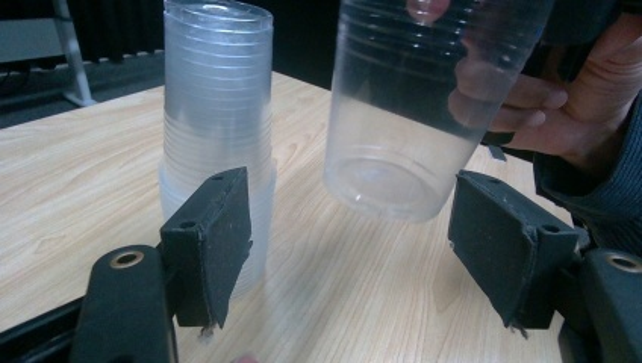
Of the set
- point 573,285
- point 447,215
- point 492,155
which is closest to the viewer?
point 573,285

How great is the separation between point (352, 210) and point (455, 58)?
10.05 inches

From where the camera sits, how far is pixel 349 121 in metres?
0.118

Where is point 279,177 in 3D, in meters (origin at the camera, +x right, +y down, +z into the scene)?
(-0.047, -0.005, 0.370)

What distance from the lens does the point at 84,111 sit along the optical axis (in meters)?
0.415

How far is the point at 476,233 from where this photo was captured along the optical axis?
9.3 cm

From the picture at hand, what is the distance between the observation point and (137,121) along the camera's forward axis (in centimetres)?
41.6

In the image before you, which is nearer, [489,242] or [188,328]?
[489,242]

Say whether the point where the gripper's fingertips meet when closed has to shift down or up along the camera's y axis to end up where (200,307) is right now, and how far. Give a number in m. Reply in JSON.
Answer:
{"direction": "down", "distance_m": 0.022}

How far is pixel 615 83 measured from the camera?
0.537 ft

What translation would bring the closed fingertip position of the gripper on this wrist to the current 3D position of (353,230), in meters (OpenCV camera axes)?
(0.022, 0.040, 0.206)

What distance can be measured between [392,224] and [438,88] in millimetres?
248

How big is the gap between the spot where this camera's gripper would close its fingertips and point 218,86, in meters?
0.088

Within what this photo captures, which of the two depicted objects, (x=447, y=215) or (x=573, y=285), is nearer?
(x=573, y=285)

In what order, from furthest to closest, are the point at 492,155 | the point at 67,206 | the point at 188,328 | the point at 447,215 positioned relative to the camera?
1. the point at 492,155
2. the point at 447,215
3. the point at 67,206
4. the point at 188,328

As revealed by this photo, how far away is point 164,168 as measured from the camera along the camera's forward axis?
0.608 ft

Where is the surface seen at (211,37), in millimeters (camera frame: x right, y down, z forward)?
(-48, -64, 144)

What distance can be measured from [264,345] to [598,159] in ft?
0.799

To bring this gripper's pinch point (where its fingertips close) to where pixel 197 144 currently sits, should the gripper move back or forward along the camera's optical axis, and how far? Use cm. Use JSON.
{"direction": "forward", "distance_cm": 5.4}

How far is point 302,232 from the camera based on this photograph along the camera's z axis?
30.6 cm

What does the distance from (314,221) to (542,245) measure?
0.844ft

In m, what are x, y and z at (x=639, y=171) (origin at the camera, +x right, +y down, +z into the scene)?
(0.183, -0.006, 0.188)

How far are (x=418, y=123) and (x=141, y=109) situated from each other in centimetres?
44.0

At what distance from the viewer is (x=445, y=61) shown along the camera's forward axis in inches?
3.89

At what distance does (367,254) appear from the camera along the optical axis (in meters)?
0.297

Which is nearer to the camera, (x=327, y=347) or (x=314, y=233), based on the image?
(x=327, y=347)

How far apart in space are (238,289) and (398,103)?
182 mm
